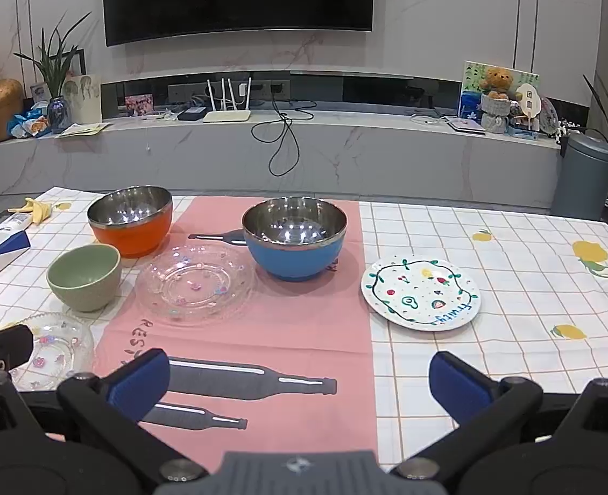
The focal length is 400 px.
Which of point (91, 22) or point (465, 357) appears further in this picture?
point (91, 22)

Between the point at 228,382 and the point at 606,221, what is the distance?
5.842ft

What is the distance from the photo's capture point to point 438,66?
1.582 meters

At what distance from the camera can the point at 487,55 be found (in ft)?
4.991

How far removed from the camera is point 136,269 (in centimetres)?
49.7

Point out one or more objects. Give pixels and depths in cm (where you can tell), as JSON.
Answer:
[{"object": "painted plate", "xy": [421, 292], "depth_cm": 45.8}, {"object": "orange bowl", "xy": [131, 219]}, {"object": "pink runner", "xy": [254, 358], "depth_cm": 37.3}, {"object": "small glass plate", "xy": [57, 353]}]

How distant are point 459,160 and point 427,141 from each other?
16.1 centimetres

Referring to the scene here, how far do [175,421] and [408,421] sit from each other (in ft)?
0.651

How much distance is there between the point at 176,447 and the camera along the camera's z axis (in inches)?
11.21

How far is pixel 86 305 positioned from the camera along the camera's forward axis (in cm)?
41.1

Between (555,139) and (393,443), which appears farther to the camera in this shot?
(555,139)

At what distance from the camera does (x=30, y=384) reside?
0.320 meters

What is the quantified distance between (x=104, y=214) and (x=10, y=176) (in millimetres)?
1765

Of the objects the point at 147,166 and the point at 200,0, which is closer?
the point at 200,0

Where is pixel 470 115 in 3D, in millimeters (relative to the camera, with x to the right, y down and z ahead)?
(754, -601, 1652)

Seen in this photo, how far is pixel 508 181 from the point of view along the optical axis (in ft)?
5.099

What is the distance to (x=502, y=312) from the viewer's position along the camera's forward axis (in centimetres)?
42.8

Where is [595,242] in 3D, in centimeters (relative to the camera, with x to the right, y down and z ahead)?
(51.1, -1.2, 57.0)
